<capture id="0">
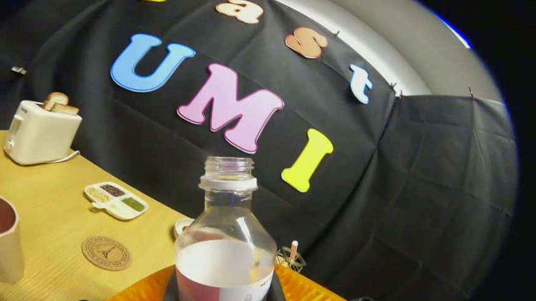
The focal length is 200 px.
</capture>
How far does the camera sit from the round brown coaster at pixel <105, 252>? 7.8 in
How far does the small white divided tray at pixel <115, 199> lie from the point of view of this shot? 14.5 in
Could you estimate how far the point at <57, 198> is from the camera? 9.7 in
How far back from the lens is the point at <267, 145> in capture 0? 31.2 in
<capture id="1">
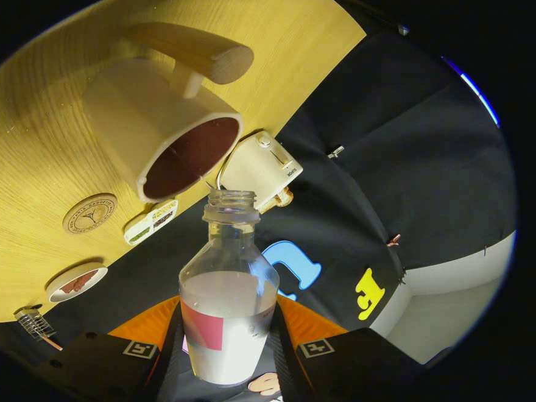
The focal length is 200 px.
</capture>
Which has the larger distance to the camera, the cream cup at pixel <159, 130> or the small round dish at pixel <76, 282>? the small round dish
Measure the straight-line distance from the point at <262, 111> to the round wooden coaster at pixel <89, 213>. 15.0 in
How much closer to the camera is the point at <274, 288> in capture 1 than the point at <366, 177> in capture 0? 33.2 in
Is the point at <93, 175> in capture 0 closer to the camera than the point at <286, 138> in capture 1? yes
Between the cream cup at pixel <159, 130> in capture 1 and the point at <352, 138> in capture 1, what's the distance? 46.2 in
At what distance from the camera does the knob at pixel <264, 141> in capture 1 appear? 18.4 in
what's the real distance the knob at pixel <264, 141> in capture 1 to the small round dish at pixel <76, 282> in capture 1 22.6 in
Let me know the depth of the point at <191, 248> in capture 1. 26.0 in
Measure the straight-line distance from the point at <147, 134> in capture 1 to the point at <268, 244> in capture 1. 31.3 in
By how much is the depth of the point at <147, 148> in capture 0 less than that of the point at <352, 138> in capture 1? 15.1 in
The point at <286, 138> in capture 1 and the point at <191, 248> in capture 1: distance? 35.0 in
